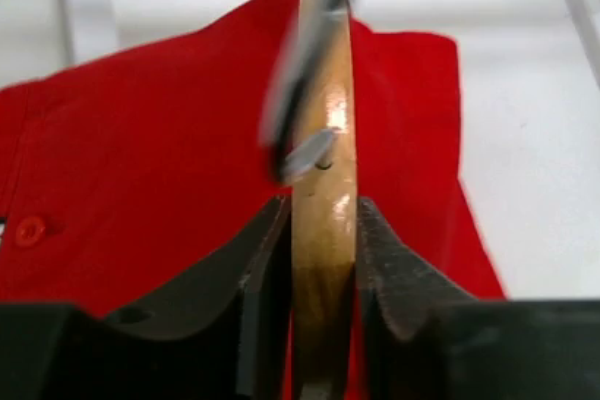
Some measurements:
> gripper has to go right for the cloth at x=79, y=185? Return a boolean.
false
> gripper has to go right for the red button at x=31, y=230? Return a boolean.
false
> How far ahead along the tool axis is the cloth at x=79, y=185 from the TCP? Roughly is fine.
11 centimeters
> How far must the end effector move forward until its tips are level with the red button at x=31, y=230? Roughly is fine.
8 centimeters
